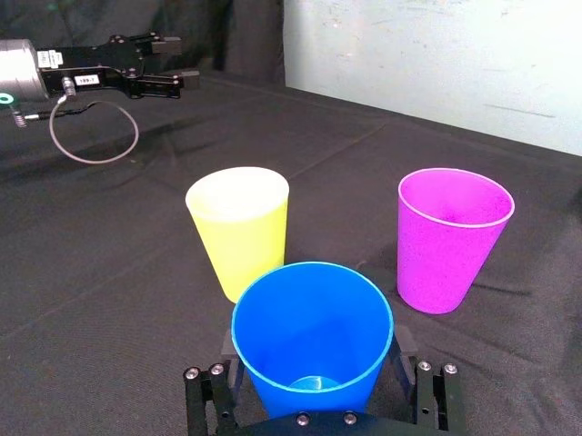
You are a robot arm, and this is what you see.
The purple cup @ x=456, y=213 is approximately 5 centimeters in width.
The range from the camera to the yellow-green cup @ x=237, y=204 is 26 centimeters.
Along its longest axis, the purple cup @ x=456, y=213 measures 9 centimeters.
Of the small white label @ x=82, y=81 and the purple cup @ x=456, y=213, the shallower in depth is the purple cup.
Straight-line distance, the yellow-green cup @ x=237, y=204 to the small white label @ x=82, y=81: 24 centimeters.
